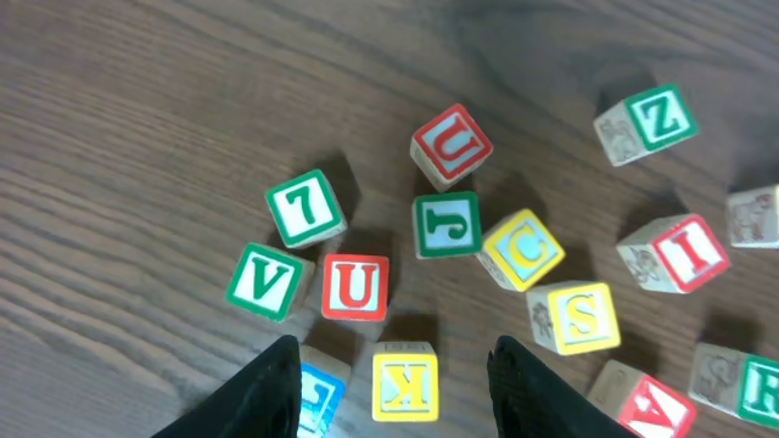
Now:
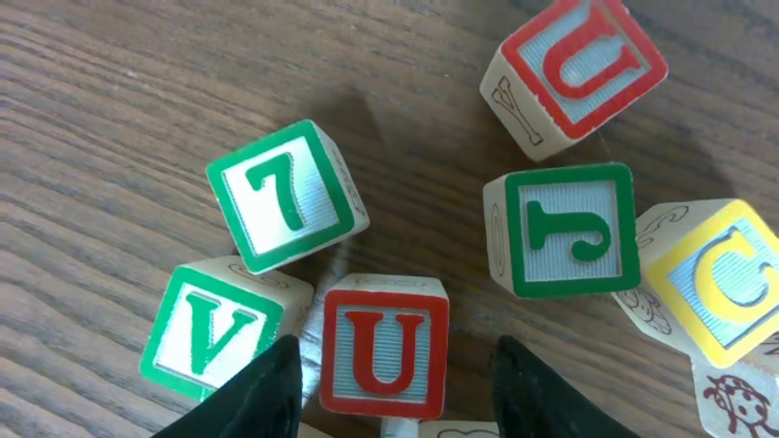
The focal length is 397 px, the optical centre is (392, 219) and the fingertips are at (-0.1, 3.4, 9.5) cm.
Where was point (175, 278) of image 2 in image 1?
[247, 249]
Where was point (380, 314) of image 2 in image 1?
[353, 266]
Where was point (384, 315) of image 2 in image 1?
[355, 266]
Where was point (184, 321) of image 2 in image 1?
[250, 272]
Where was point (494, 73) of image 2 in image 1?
[414, 146]
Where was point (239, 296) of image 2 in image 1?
[280, 258]
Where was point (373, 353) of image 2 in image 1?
[350, 285]
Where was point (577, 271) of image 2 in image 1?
[451, 243]
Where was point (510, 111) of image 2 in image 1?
[422, 165]
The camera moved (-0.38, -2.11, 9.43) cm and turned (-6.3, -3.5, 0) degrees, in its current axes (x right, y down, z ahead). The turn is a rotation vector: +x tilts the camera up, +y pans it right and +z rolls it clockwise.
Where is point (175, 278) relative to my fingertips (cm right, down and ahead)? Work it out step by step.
Match in image 1: (247, 249)
Lens distortion: small
Without the rotation = (247, 249) rotated by (6.3, 3.5, 0) degrees = (274, 205)
Disparity in x = 274 - 175 = 99 px
Pixels from centre = 274 - 392 = -118 px
Depth = (focal length * move right - pixels from centre * move ahead) / disparity = (397 * (-0.38) - (-118) * 9.43) / 99 = (-150.86 - (-1112.74)) / 99 = 961.88 / 99 = 9.7 cm
Right of the camera = (x - centre x) * depth / focal length = (175 - 392) * 9.7 / 397 = -5.3 cm
Down from the camera = (y - centre y) * depth / focal length = (278 - 219) * 9.7 / 397 = 1.4 cm
Offset = (right, down, depth) - fingertips = (-5.3, 1.4, 9.7) - (-0.1, 3.4, 9.5) = (-5.2, -2.0, 0.2) cm
If I closed now, would that point be between the fingertips? no
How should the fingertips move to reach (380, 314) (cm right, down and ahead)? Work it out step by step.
Match in image 1: (353, 266)
Lens distortion: small
Without the rotation = (353, 266) rotated by (6.3, 3.5, 0) degrees = (378, 222)
Disparity in y = 222 - 314 = -92 px
Pixels from centre = 222 - 219 = 3 px
Depth = (focal length * move down - pixels from centre * move ahead) / disparity = (397 * (-2.11) - 3 * 9.43) / (-92) = (-837.67 - 28.29) / (-92) = -865.96 / (-92) = 9.4 cm
Right of the camera = (x - centre x) * depth / focal length = (380 - 392) * 9.4 / 397 = -0.3 cm
Down from the camera = (y - centre y) * depth / focal length = (314 - 219) * 9.4 / 397 = 2.2 cm
Offset = (right, down, depth) - fingertips = (-0.3, 2.2, 9.4) - (-0.1, 3.4, 9.5) = (-0.2, -1.2, -0.1) cm
If I closed now, would that point be between the fingertips? maybe
